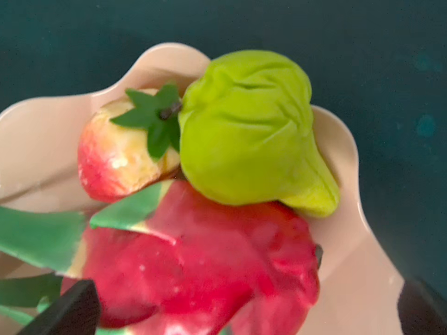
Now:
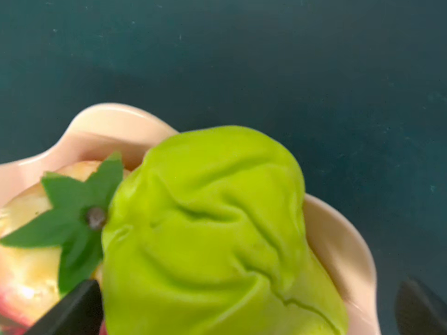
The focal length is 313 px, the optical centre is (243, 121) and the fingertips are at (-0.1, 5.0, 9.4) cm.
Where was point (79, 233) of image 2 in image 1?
[157, 123]
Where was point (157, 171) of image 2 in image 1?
[221, 67]
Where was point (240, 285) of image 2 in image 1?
[280, 121]
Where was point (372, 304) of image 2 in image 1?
[355, 182]
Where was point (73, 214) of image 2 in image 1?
[150, 112]
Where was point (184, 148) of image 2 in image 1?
[235, 56]
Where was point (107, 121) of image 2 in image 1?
[167, 57]
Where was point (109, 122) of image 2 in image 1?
[168, 57]
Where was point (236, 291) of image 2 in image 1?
[278, 124]
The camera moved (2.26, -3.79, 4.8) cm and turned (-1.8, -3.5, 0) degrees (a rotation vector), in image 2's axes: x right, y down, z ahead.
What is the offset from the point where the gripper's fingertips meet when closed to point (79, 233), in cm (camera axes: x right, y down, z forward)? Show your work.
Same point in image 1: (157, 123)
Lens distortion: small
Without the rotation = (157, 123) rotated by (1.8, 3.5, 0) degrees = (177, 113)
Shift in y = 113 - 233 = -120 px
Pixels from centre = 113 - 121 = -8 px
Depth = (focal length · move down - pixels from centre · move ahead) / shift = (313 · (-3.79) - (-8) · 4.8) / (-120) = (-1186.27 - (-38.4)) / (-120) = -1147.87 / (-120) = 9.6 cm
Right of the camera ≈ -5.0 cm
Down from the camera ≈ 3.2 cm
Offset = (right, down, depth) - fingertips = (-5.0, 3.2, 9.6) - (-0.1, 5.0, 9.4) = (-4.9, -1.8, 0.2) cm
Between the fingers? maybe
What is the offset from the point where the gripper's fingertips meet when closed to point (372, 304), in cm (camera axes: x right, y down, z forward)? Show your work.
Same point in image 1: (355, 182)
Lens distortion: small
Without the rotation = (355, 182) rotated by (1.8, 3.5, 0) degrees = (376, 173)
Shift in y = 173 - 304 = -131 px
Pixels from centre = 173 - 121 = 52 px
Depth = (focal length · move down - pixels from centre · move ahead) / shift = (313 · (-3.79) - 52 · 4.8) / (-131) = (-1186.27 - 249.6) / (-131) = -1435.87 / (-131) = 11.0 cm
Right of the camera ≈ 4.5 cm
Down from the camera ≈ 6.1 cm
Offset = (right, down, depth) - fingertips = (4.5, 6.1, 11.0) - (-0.1, 5.0, 9.4) = (4.6, 1.1, 1.6) cm
Between the fingers? maybe
